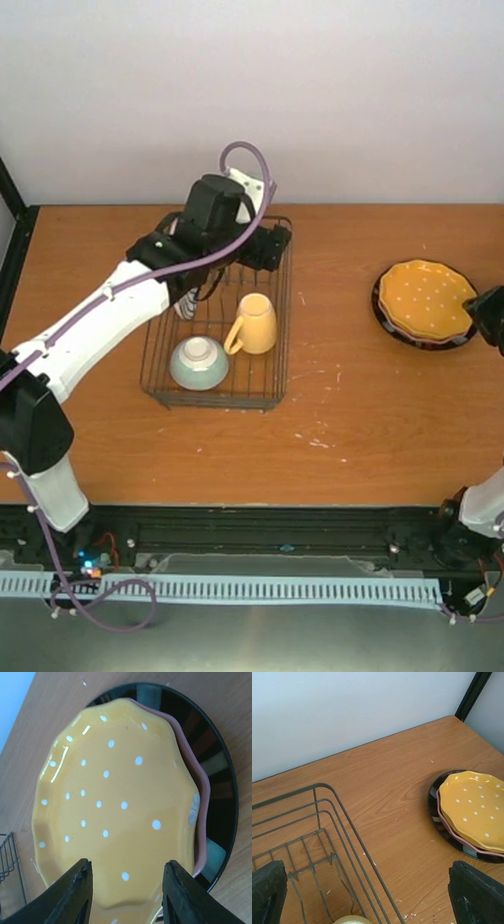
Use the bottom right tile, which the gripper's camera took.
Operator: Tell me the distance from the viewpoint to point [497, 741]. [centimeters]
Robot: 65.6 cm
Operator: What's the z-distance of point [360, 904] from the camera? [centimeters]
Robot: 33.6 cm
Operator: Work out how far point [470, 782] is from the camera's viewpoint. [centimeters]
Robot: 47.3 cm
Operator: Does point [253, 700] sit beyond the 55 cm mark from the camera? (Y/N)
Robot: N
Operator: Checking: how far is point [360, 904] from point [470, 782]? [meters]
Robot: 0.345 m
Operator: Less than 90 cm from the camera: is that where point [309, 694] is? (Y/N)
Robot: Y
